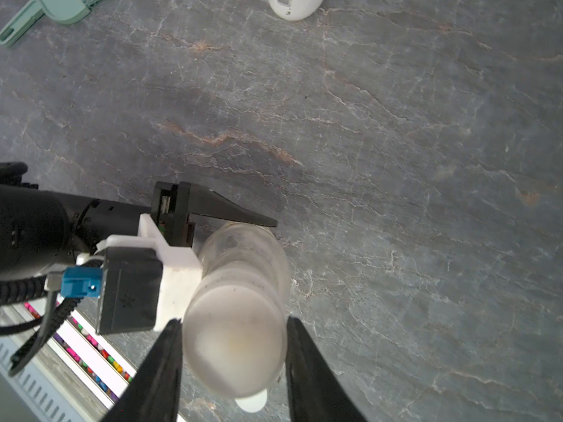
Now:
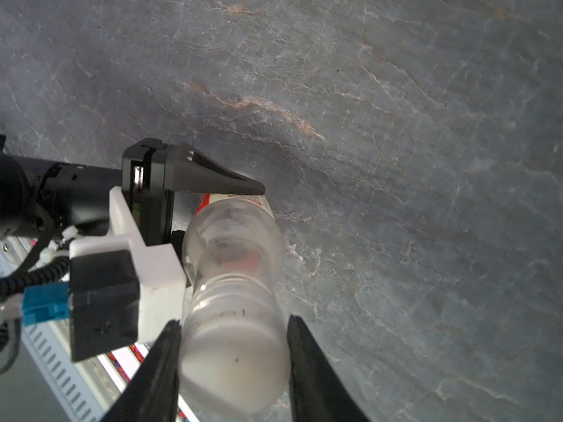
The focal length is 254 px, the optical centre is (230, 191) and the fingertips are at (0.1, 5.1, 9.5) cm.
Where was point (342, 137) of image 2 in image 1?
[318, 160]
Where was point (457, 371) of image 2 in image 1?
[448, 364]
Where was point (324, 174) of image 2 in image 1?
[306, 197]
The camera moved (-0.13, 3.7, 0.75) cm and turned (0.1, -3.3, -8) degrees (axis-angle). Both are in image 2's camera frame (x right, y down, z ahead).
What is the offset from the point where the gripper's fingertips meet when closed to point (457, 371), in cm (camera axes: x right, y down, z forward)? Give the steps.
In image 1: (448, 364)
Lens distortion: small
Without the rotation = (448, 364) rotated by (-0.1, 3.3, 8) degrees = (447, 405)
Parallax in y = 405 - 371 = 34 px
Pixels from centre = 405 - 191 = 214 px
Depth = (focal length · move down - pixels from centre · move ahead) / parallax = (254 · 3.7 - 214 · 0.75) / 34 = (939.8 - 160.5) / 34 = 779.3 / 34 = 22.9 cm
Right of the camera ≈ 20.6 cm
Down from the camera ≈ 15.2 cm
From the fingertips = (right, down, depth) - fingertips = (20.6, 15.2, 22.9) - (0.1, 5.1, 9.5) = (20.5, 10.1, 13.4) cm
Would closing now pinch that exact spot? no
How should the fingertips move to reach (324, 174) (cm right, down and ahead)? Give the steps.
In image 1: (306, 197)
Lens distortion: small
Without the rotation = (306, 197) rotated by (-0.1, 3.3, 8) degrees = (321, 209)
Parallax in y = 209 - 174 = 35 px
Pixels from centre = 209 - 191 = 18 px
Depth = (focal length · move down - pixels from centre · move ahead) / parallax = (254 · 3.7 - 18 · 0.75) / 35 = (939.8 - 13.5) / 35 = 926.3 / 35 = 26.5 cm
Right of the camera = (x - centre x) · depth / focal length = (324 - 230) · 26.5 / 254 = 9.8 cm
Down from the camera = (y - centre y) · depth / focal length = (174 - 191) · 26.5 / 254 = -1.8 cm
From the fingertips = (right, down, depth) - fingertips = (9.8, -1.8, 26.5) - (0.1, 5.1, 9.5) = (9.7, -6.9, 17.0) cm
Would closing now pinch that exact spot? no
